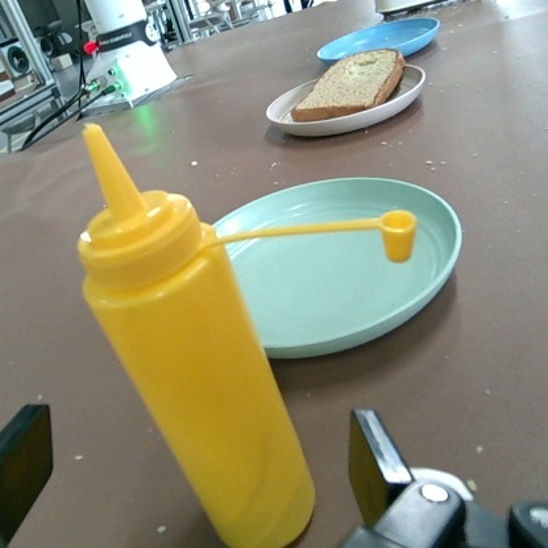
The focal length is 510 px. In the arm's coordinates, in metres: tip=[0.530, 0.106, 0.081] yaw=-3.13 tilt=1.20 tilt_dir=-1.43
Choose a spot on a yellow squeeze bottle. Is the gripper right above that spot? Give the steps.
Yellow squeeze bottle: pixel (161, 287)
Where the gripper would land: (250, 507)
Offset right in the image ≈ 0.002 m
Offset up in the image ≈ 0.008 m
Image right, in the arm's axes = (cos(yaw), sin(yaw)) = (cos(-3.13), sin(-3.13)) = (-1.000, -0.012)
Image up, in the arm's axes = (-sin(yaw), cos(yaw)) = (0.012, -1.000)
Move = offset right × image right + offset up × image up = 0.002 × (-1.000, -0.012) + 0.008 × (0.012, -1.000) = (-0.002, -0.008) m
New position = tip + move = (0.530, 0.106) + (-0.002, -0.008) = (0.528, 0.098) m
Length of the move = √((-0.002)² + (-0.008)²) = 0.008 m
Lined up (within 0.02 m)? 0.008 < 0.02, so yes
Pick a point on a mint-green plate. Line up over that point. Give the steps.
Mint-green plate: pixel (324, 294)
Where the gripper would land: (250, 507)
Offset right in the image ≈ 0.045 m
Offset up in the image ≈ 0.159 m
Image right, in the arm's axes = (cos(yaw), sin(yaw)) = (cos(-3.13), sin(-3.13)) = (-1.000, -0.012)
Image up, in the arm's axes = (-sin(yaw), cos(yaw)) = (0.012, -1.000)
Move = offset right × image right + offset up × image up = 0.045 × (-1.000, -0.012) + 0.159 × (0.012, -1.000) = (-0.043, -0.160) m
New position = tip + move = (0.530, 0.106) + (-0.043, -0.160) = (0.487, -0.054) m
Length of the move = √((-0.043)² + (-0.160)²) = 0.166 m
Lined up before the move (within 0.02 m)? 0.166 ≥ 0.02, so no
